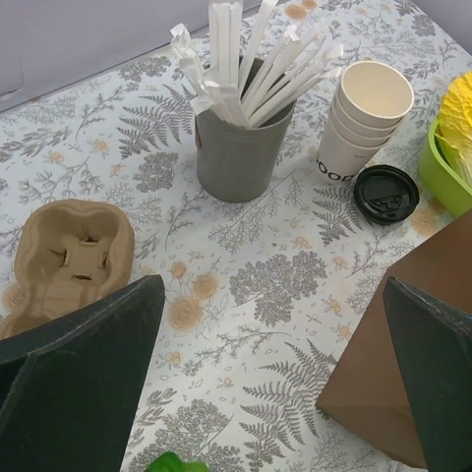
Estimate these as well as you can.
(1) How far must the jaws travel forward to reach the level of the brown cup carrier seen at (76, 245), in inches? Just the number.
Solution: 7.4
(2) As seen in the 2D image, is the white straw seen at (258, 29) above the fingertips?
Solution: yes
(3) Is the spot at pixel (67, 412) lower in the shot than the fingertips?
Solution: yes
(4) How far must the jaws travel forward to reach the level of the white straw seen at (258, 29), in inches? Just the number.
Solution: 13.7
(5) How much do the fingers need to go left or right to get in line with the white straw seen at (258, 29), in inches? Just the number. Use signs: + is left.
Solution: 0.8
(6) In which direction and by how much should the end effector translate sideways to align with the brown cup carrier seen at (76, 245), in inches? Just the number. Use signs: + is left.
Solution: 8.9
